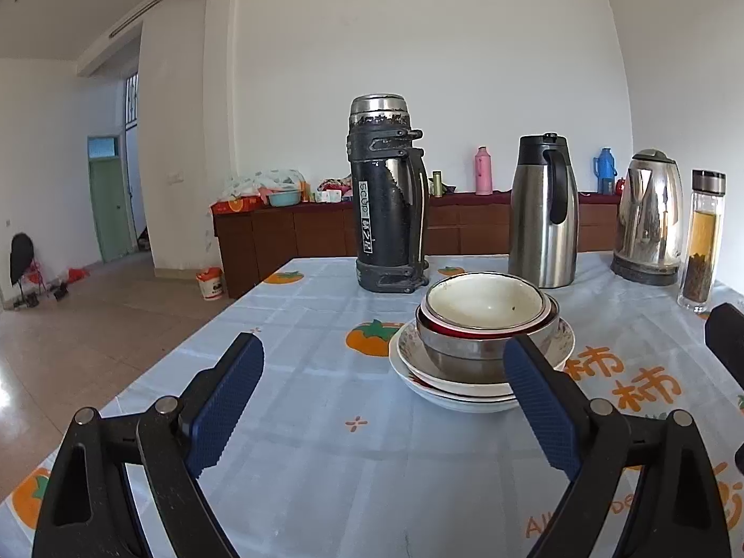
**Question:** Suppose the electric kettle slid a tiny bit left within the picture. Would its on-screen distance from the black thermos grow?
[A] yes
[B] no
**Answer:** B

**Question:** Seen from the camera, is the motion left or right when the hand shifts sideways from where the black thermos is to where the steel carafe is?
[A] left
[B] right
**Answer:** B

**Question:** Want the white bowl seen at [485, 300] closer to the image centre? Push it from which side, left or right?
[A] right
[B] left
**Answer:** A

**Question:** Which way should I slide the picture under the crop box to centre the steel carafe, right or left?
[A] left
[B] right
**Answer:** A

